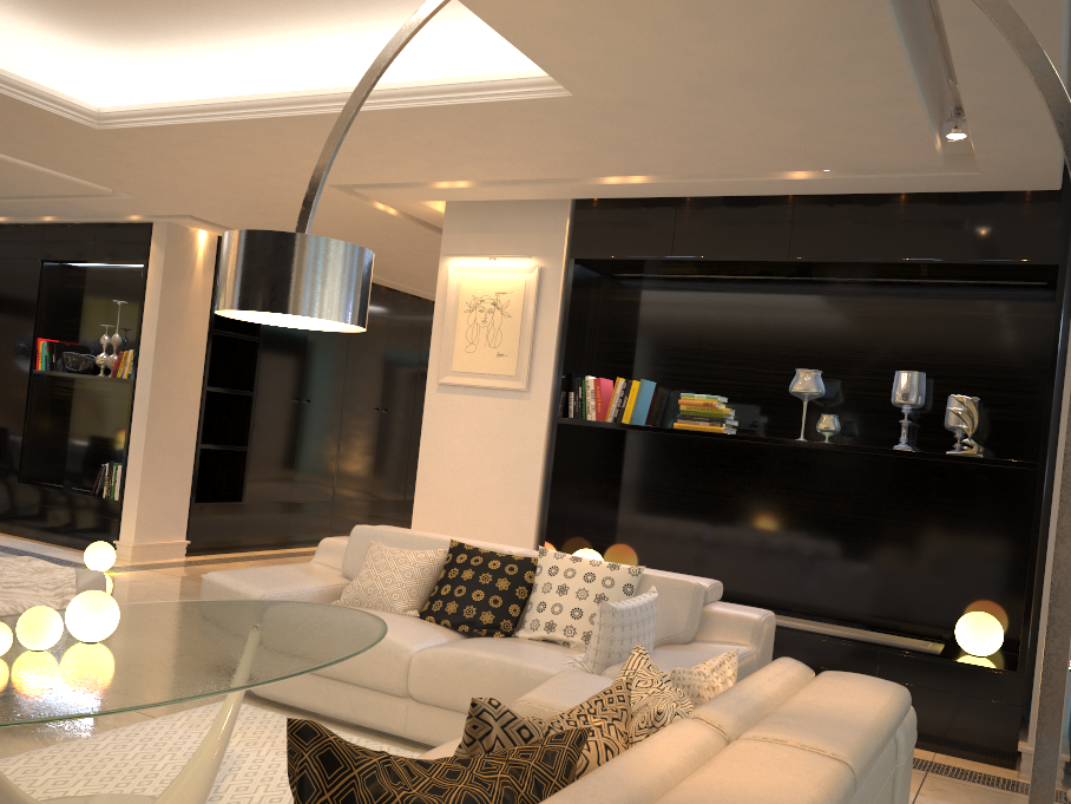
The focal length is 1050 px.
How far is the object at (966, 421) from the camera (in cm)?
504.6
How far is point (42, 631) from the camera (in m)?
2.720
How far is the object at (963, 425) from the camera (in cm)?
528.2
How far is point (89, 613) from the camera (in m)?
2.857
